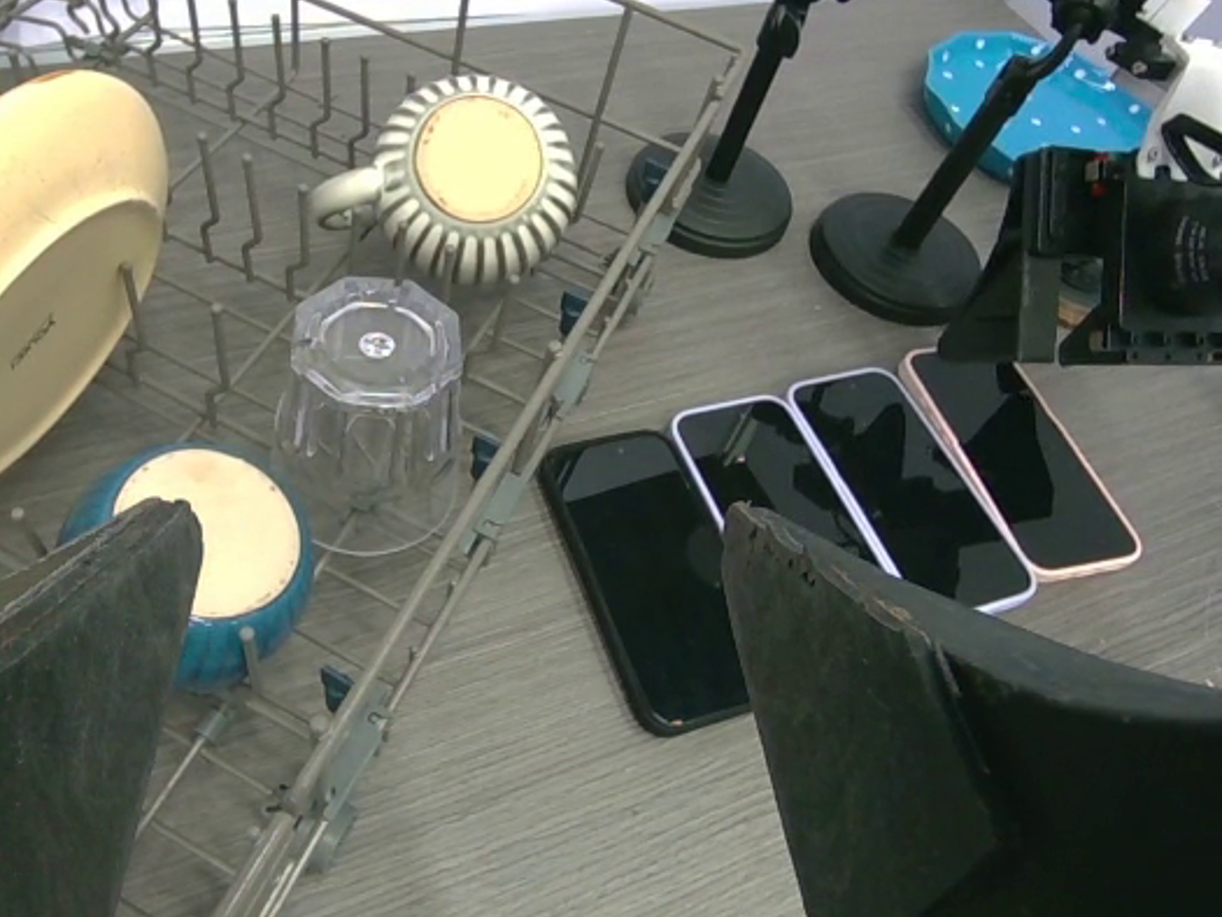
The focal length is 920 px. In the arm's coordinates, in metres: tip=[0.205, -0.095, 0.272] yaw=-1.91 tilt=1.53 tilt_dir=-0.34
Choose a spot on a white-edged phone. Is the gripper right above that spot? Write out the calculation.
White-edged phone: pixel (946, 541)
Spot straight below the gripper: (384, 856)
Gap right in the image ~ 0.277 m
Gap up in the image ~ 0.150 m
Image right, in the arm's axes = (cos(yaw), sin(yaw)) = (cos(-1.91), sin(-1.91)) = (-0.333, -0.943)
Image up, in the arm's axes = (-sin(yaw), cos(yaw)) = (0.943, -0.333)
Move = gap right * image right + gap up * image up = 0.277 * (-0.333, -0.943) + 0.150 * (0.943, -0.333) = (0.049, -0.311) m
New position = tip + move = (0.205, -0.095) + (0.049, -0.311) = (0.254, -0.406) m
Length of the move = sqrt(0.049**2 + (-0.311)**2) = 0.315 m
Lined up (within 0.02 m)? 0.315 >= 0.02, so no
